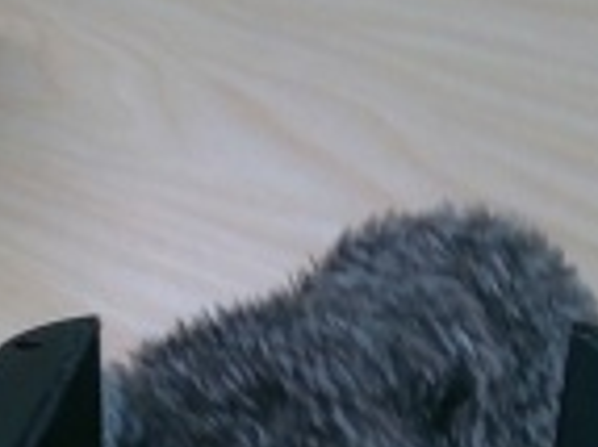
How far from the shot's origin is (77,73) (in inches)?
9.55

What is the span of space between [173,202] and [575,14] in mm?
114

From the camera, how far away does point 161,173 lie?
0.212m

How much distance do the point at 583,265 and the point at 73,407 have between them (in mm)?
124

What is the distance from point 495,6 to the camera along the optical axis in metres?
0.245

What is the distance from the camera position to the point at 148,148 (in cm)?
21.8

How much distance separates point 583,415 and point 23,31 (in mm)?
210

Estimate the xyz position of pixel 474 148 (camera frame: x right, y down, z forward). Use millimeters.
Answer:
(39, -16, 209)

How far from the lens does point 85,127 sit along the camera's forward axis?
22.6 centimetres

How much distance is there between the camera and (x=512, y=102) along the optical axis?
0.218m

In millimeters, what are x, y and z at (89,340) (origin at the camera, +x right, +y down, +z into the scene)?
(-22, 13, 96)

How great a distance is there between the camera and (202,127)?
0.222 metres

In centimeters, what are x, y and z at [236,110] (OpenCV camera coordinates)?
(-1.6, -2.7, 22.5)

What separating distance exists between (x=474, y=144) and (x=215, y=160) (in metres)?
0.059

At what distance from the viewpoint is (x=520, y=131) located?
8.30 inches

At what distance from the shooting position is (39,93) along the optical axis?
0.238 m

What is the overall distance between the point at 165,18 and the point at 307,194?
83 millimetres
